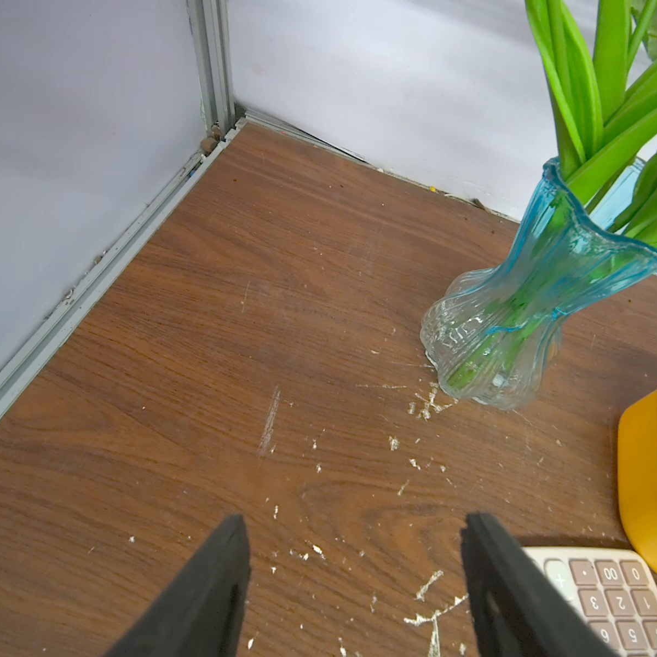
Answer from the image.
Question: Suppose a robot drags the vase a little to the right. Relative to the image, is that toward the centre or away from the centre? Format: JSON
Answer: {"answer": "away from the centre"}

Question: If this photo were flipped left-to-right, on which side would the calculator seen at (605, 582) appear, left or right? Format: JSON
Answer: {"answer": "left"}

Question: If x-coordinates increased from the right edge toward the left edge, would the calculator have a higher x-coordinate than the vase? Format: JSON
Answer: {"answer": "no"}

